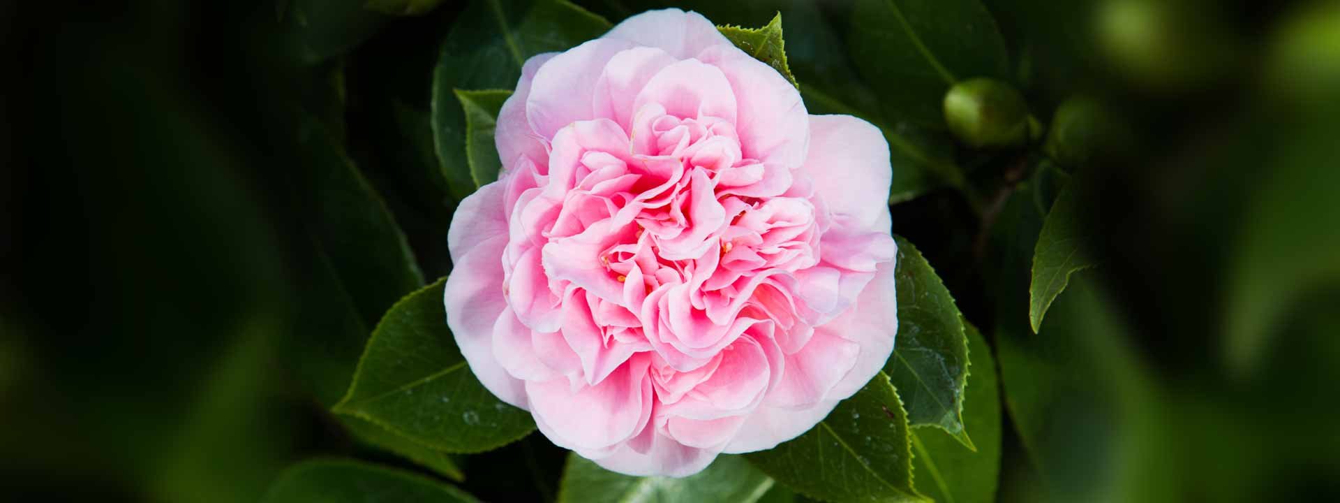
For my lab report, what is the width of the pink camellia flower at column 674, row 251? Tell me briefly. Roughly 85 mm.
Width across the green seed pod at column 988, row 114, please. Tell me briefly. roughly 17 mm
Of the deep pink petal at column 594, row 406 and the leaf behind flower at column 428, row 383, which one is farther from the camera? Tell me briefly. The leaf behind flower is further.
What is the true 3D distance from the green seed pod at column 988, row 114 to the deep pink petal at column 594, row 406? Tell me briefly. Looks like 126 mm.
